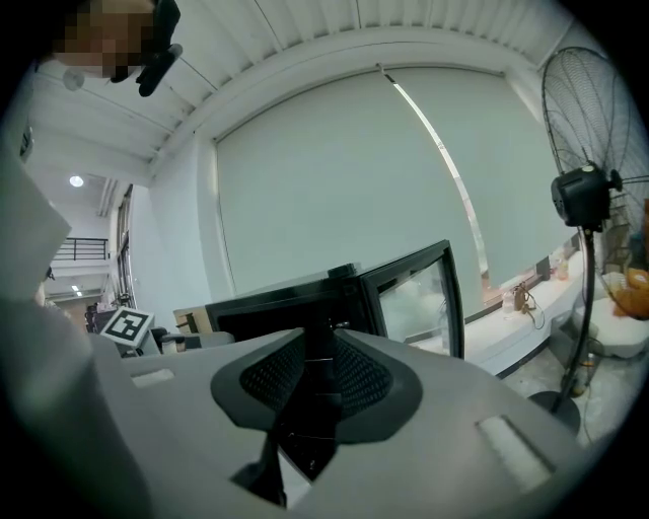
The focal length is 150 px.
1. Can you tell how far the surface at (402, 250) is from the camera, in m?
0.80 metres
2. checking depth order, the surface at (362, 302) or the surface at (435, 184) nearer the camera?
the surface at (362, 302)
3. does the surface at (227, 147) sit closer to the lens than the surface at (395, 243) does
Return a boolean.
false
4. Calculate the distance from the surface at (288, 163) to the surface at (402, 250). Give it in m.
0.92 metres
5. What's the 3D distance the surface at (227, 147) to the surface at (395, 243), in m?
1.62 metres
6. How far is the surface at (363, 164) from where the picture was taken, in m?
0.83 metres
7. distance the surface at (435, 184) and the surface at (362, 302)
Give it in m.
0.95 metres
